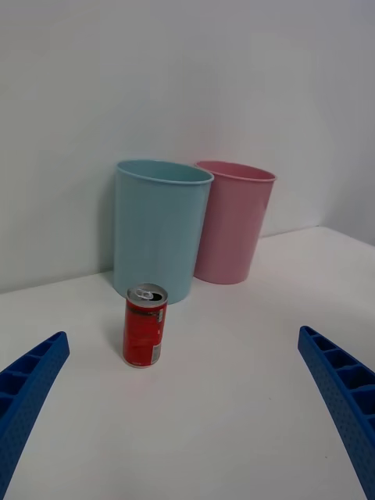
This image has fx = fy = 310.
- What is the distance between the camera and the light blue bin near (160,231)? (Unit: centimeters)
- 48.1 cm
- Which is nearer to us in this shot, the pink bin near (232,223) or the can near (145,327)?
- the can
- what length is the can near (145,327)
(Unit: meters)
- 0.110 m
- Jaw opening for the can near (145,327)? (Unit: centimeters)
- 4.8 cm
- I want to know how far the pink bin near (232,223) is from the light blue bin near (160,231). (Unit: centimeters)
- 16.2 cm
